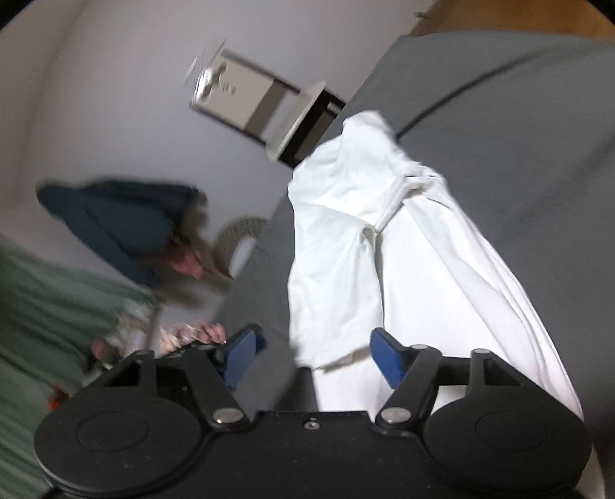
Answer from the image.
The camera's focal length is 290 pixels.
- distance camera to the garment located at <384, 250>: 0.277 metres
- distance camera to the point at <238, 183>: 1.592 metres
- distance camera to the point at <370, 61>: 1.318 metres
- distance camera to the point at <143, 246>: 1.206 metres
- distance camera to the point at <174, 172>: 1.433 metres
